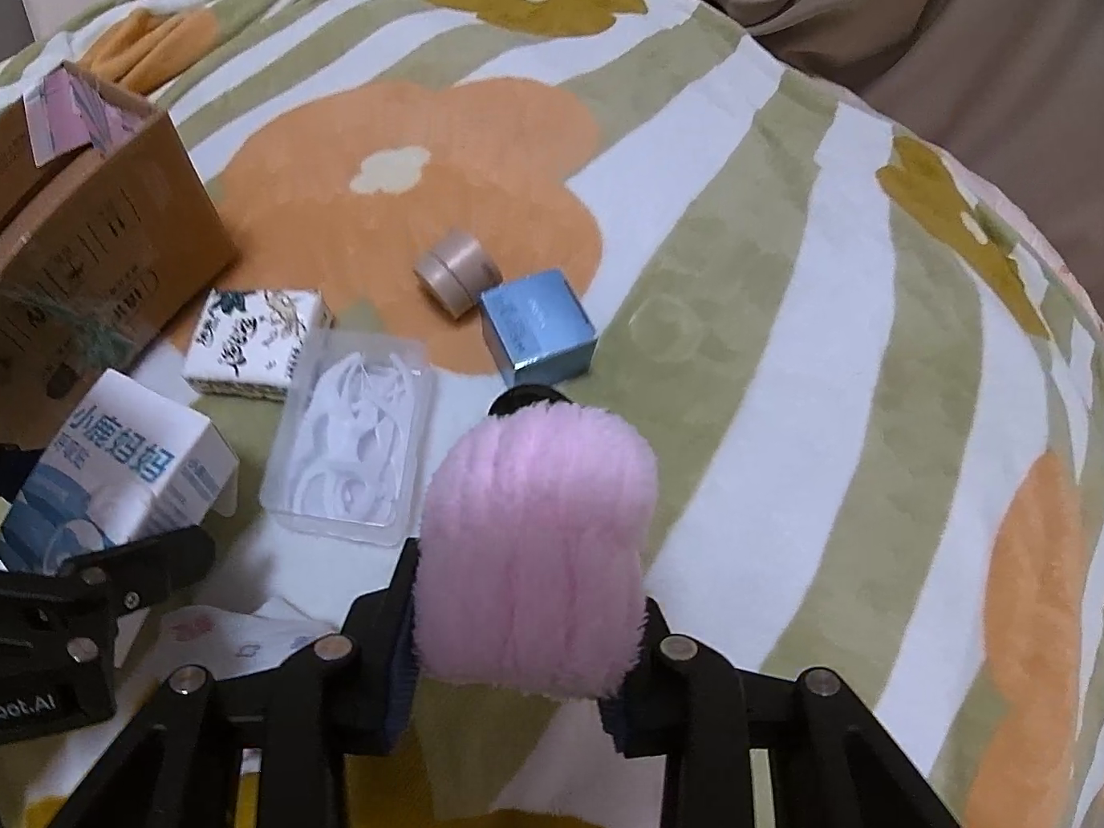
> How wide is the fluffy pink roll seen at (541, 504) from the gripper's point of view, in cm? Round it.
Roughly 4 cm
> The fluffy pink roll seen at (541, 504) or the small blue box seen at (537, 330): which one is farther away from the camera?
The small blue box
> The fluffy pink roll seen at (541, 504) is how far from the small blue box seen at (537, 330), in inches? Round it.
Roughly 5 in
